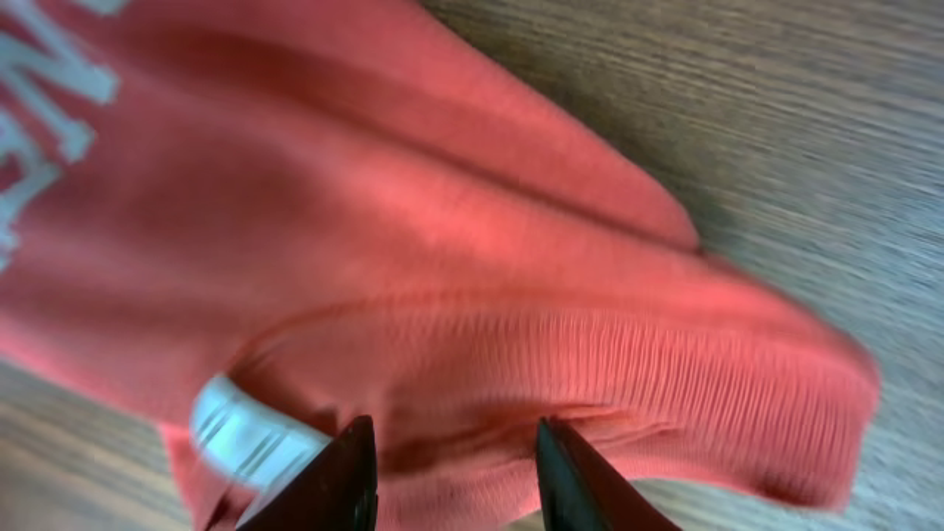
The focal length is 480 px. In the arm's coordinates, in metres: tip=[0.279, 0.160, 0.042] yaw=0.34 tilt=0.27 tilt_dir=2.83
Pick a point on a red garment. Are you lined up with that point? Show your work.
Red garment: pixel (335, 226)
Spot straight below the gripper: (500, 347)
Error right in the image ≈ -0.051 m
Error up in the image ≈ 0.032 m
Image right, in the arm's axes = (cos(yaw), sin(yaw)) = (cos(0.34), sin(0.34)) = (0.943, 0.333)
Image up, in the arm's axes = (-sin(yaw), cos(yaw)) = (-0.333, 0.943)
Move = error right × image right + error up × image up = -0.051 × (0.943, 0.333) + 0.032 × (-0.333, 0.943) = (-0.059, 0.013) m
New position = tip + move = (0.279, 0.160) + (-0.059, 0.013) = (0.220, 0.173) m
Distance to move = √((-0.059)² + 0.013²) = 0.060 m
Lined up (within 0.02 m)? 0.060 ≥ 0.02, so no
